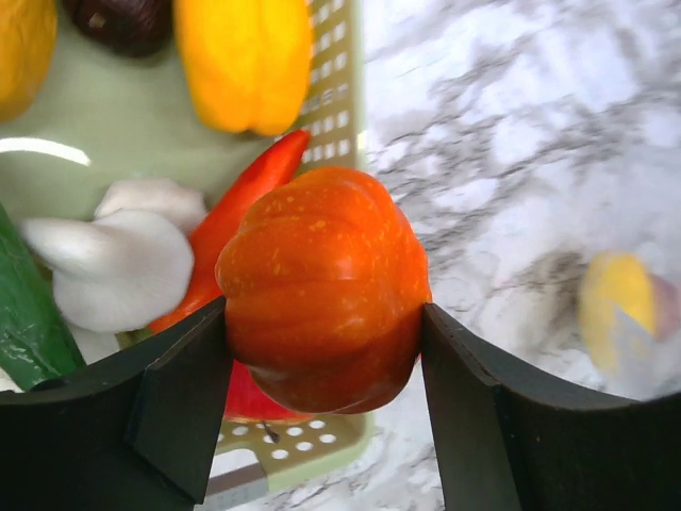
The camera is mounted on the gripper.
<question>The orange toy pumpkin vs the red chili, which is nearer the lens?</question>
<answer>the orange toy pumpkin</answer>
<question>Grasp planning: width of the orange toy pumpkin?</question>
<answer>roughly 3 inches</answer>
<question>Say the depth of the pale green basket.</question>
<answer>roughly 9 inches</answer>
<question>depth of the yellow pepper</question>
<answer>roughly 8 inches</answer>
